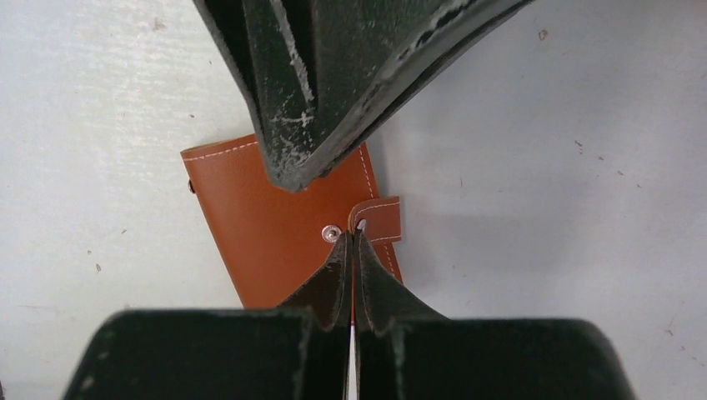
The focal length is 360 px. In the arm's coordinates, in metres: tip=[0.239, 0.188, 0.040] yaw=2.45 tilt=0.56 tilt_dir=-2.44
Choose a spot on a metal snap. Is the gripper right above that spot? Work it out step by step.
Metal snap: at (330, 229)
Going straight down, the gripper lands at: (349, 225)
Error right in the image ≈ -0.009 m
Error up in the image ≈ -0.002 m
Image right, in the arm's axes = (cos(yaw), sin(yaw)) = (cos(2.45), sin(2.45)) = (-0.770, 0.638)
Image up, in the arm's axes = (-sin(yaw), cos(yaw)) = (-0.638, -0.770)
Move = error right × image right + error up × image up = -0.009 × (-0.770, 0.638) + (-0.002) × (-0.638, -0.770) = (0.008, -0.004) m
New position = tip + move = (0.239, 0.188) + (0.008, -0.004) = (0.247, 0.184) m
Distance to move = √(0.008² + (-0.004)²) = 0.009 m
Lined up (within 0.02 m)? 0.009 < 0.02, so yes
